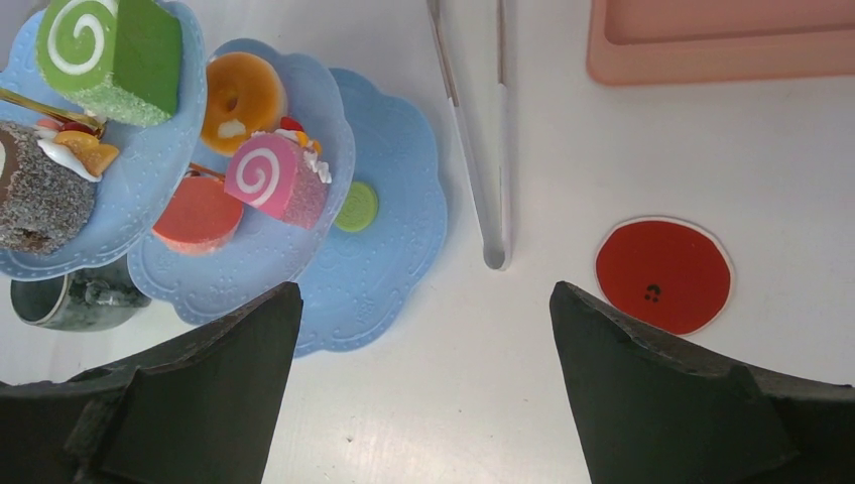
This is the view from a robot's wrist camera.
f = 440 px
From the camera's view, does putting your hand on the left side of the orange tart at x=242, y=96 and pushing move the orange tart at x=242, y=96 toward the green swirl roll at x=110, y=45?
Options: no | yes
Answer:
no
Under the rule 'ignore the green swirl roll at x=110, y=45 unless it is the farther of it and the orange tart at x=242, y=96 from the lens', is the green swirl roll at x=110, y=45 ignored?
Options: no | yes
Answer:
yes
If the orange tart at x=242, y=96 and the green swirl roll at x=110, y=45 were both pushed leftward across the camera's view, which of the green swirl roll at x=110, y=45 or the orange tart at x=242, y=96 would be in the lead?
Options: the green swirl roll | the orange tart
Answer:
the green swirl roll
The pink swirl roll at x=272, y=179 should sit in the middle of the final image. Trimming is not allowed, only adding canvas: which side, right or left?
Options: right | left
Answer:
left
Measuring x from the photo's centre, increasing to the right, is the pink swirl roll at x=272, y=179's horizontal error negative or positive?
Options: positive | negative
Answer:
negative
If the green swirl roll at x=110, y=45 and the orange tart at x=242, y=96 swapped places, would the green swirl roll at x=110, y=45 look bigger to the camera afterward?
Options: no | yes
Answer:
no
